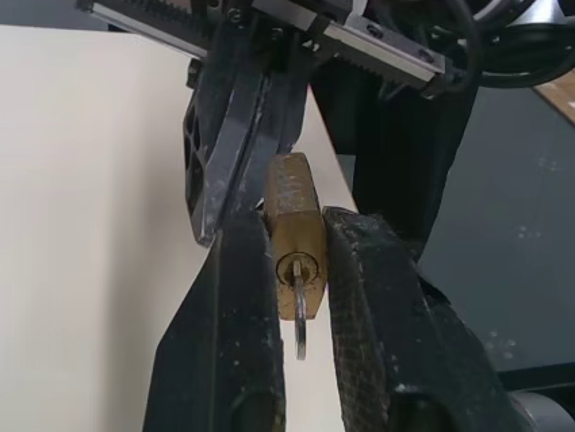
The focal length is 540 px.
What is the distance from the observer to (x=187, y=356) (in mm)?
65

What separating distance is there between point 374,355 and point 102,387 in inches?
8.45

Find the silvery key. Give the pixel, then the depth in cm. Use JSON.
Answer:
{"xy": [301, 305], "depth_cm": 9.3}

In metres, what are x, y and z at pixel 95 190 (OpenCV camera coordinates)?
(-0.126, -0.017, 0.341)

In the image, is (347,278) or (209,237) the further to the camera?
(209,237)

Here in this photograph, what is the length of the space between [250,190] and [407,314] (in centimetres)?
6.6

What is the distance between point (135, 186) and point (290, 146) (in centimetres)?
22.9

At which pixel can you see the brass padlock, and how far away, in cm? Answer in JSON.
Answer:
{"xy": [295, 236], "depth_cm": 9.5}

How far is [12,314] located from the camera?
0.867 feet

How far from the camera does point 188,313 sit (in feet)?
0.23

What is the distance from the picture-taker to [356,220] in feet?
0.30

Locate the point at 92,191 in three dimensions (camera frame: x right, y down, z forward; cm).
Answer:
(-12.7, -1.6, 34.1)

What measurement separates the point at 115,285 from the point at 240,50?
0.18 metres

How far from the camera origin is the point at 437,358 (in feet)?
0.21

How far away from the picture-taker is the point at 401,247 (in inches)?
3.15

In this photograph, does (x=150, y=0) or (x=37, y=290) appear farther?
(x=37, y=290)

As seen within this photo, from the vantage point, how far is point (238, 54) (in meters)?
0.15

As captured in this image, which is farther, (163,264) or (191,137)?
(163,264)

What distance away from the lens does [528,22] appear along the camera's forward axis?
11.41 inches
